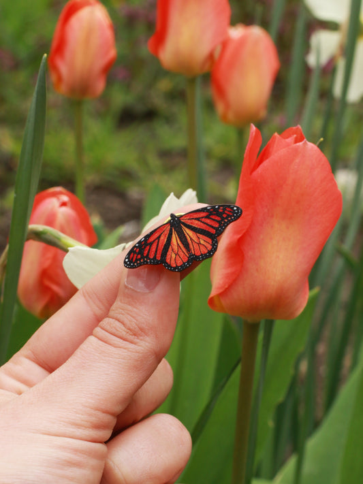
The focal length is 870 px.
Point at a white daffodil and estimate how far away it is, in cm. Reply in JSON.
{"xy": [100, 258], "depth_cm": 32.8}
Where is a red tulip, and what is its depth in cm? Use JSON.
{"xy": [275, 229], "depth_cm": 29.0}
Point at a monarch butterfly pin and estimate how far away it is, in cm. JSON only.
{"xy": [183, 237], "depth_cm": 28.7}
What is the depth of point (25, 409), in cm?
28.7
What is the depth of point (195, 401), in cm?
46.2
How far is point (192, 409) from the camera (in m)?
0.464
